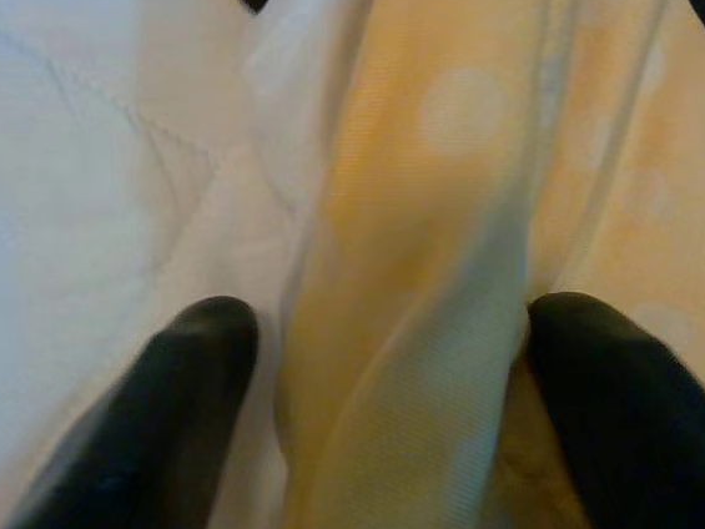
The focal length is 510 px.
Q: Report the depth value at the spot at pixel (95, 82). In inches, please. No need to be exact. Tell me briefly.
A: I'd estimate 5 inches.
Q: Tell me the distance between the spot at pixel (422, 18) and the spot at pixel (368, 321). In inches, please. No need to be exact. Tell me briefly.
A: Approximately 2 inches.
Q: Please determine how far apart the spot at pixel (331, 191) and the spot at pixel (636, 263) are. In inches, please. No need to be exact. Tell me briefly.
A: About 3 inches.
